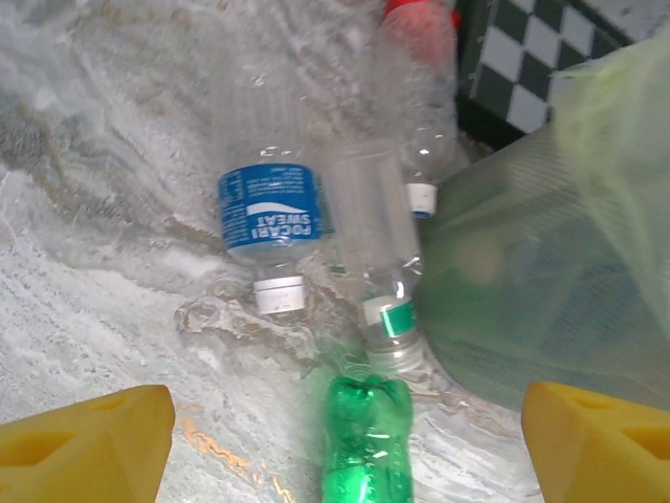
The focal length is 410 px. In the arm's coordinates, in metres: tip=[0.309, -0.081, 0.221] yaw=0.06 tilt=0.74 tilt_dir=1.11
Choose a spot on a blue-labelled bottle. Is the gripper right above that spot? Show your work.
Blue-labelled bottle: pixel (268, 189)
Spot straight below the gripper: (222, 354)
Offset right in the image ≈ 0.014 m
Offset up in the image ≈ 0.098 m
Image right, in the arm's axes = (cos(yaw), sin(yaw)) = (cos(0.06), sin(0.06)) = (0.998, 0.060)
Image up, in the arm's axes = (-sin(yaw), cos(yaw)) = (-0.060, 0.998)
Move = offset right * image right + offset up * image up = 0.014 * (0.998, 0.060) + 0.098 * (-0.060, 0.998) = (0.008, 0.099) m
Target = tip + move = (0.309, -0.081) + (0.008, 0.099) = (0.317, 0.018) m
Length of the move = sqrt(0.008^2 + 0.099^2) = 0.099 m
Lined up (within 0.02 m)? 0.099 >= 0.02, so no
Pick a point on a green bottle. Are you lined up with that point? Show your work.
Green bottle: pixel (369, 413)
Spot straight below the gripper: (222, 354)
Offset right in the image ≈ 0.087 m
Offset up in the image ≈ -0.036 m
Image right, in the arm's axes = (cos(yaw), sin(yaw)) = (cos(0.06), sin(0.06)) = (0.998, 0.060)
Image up, in the arm's axes = (-sin(yaw), cos(yaw)) = (-0.060, 0.998)
Move = offset right * image right + offset up * image up = 0.087 * (0.998, 0.060) + (-0.036) * (-0.060, 0.998) = (0.089, -0.031) m
Target = tip + move = (0.309, -0.081) + (0.089, -0.031) = (0.398, -0.112) m
Length of the move = sqrt(0.089^2 + (-0.031)^2) = 0.094 m
Lined up (within 0.02 m)? 0.094 >= 0.02, so no
